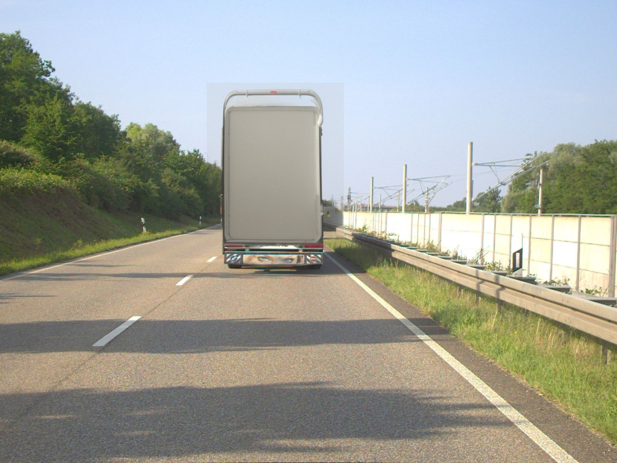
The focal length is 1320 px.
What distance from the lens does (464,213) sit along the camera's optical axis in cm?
7852

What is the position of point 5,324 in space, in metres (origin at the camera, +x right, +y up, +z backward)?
(-3.92, -1.19, -17.08)

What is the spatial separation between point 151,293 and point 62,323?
21.6 feet

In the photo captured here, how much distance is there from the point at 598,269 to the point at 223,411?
1626 inches

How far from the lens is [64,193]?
2694 inches

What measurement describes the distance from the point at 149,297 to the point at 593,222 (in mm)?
31227

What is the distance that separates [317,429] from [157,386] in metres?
2.69

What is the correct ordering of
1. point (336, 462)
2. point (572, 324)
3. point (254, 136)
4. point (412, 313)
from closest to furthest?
point (336, 462)
point (572, 324)
point (412, 313)
point (254, 136)

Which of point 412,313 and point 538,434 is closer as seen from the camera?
point 538,434

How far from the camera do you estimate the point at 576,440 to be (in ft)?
29.2

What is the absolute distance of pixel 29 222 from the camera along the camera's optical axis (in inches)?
2013

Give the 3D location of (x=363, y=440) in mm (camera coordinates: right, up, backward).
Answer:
(368, -1385, -8829)

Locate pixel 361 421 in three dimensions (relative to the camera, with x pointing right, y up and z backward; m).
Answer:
(0.39, -1.38, -9.68)

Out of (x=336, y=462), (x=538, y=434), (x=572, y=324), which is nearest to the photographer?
(x=336, y=462)

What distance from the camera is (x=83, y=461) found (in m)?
8.06

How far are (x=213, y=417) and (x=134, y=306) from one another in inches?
436

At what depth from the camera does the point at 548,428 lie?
9427 millimetres

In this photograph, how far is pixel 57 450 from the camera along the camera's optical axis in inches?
327

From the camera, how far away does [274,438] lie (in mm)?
8861

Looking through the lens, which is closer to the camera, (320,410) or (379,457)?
(379,457)

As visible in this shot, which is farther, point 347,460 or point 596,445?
point 596,445

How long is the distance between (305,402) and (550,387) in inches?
80.4

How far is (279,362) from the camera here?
43.6 feet
